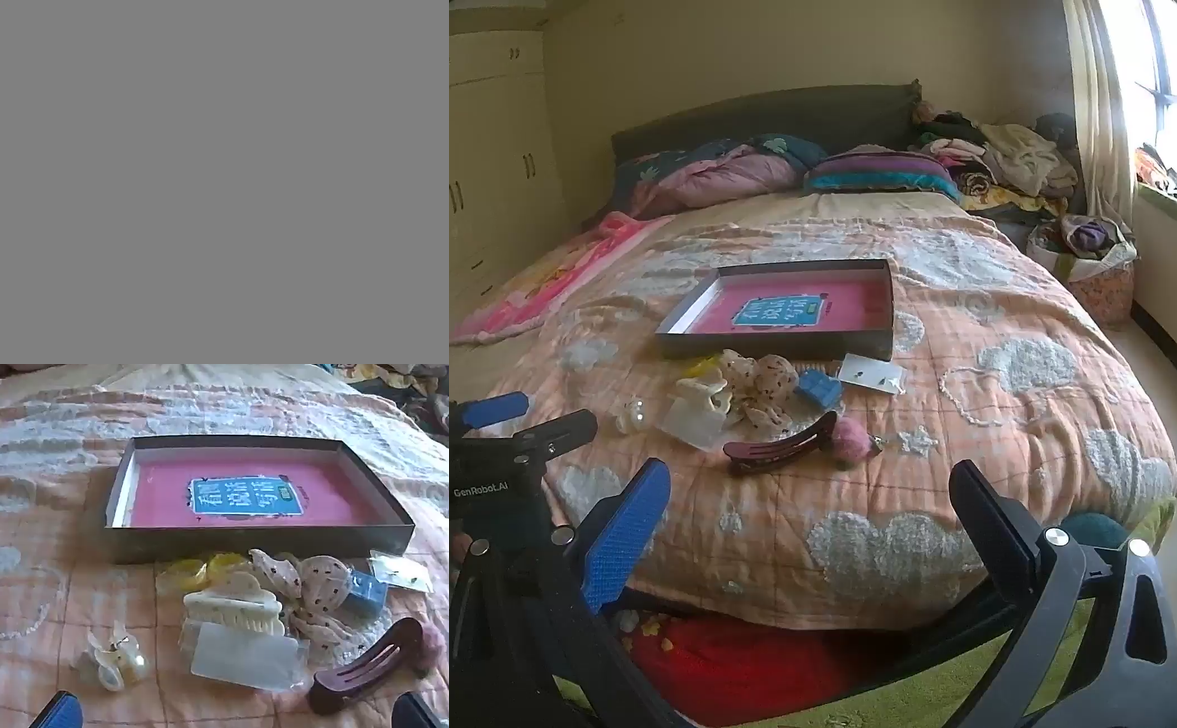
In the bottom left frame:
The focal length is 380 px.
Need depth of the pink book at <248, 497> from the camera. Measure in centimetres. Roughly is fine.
44 centimetres
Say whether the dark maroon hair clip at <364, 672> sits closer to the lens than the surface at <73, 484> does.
Yep
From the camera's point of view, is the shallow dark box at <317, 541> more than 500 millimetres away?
Nope
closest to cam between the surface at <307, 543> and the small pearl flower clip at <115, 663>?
The small pearl flower clip at <115, 663>
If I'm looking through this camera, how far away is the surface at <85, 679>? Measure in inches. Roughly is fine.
10 inches
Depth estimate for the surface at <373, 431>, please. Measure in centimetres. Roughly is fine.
71 centimetres
